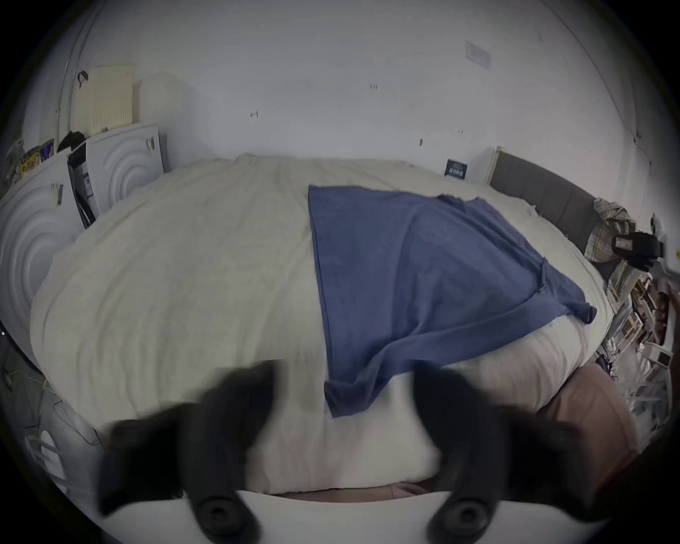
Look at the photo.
Query: Does the camera see pixel (432, 168) from a shorter distance than the blue short-sleeved shirt @ (423, 277)?
Result: Nope.
Query: How far away does pixel (378, 96) sit from the point where this was shot? Give it in inches. Number only.
Result: 32.0
Query: Pixel (247, 188) or pixel (203, 178), which one's closer?
Result: pixel (247, 188)
Query: Tell me the depth offset from pixel (195, 236) to pixel (292, 186). Give it in inches. Number only.
Result: 7.8
Query: What's the distance to pixel (263, 180) from the camera position? Give it in inches. Number only.
Result: 20.0
Query: Work out how far the blue short-sleeved shirt @ (423, 277) is from pixel (247, 188). Give it in inches. Number only.
Result: 17.9
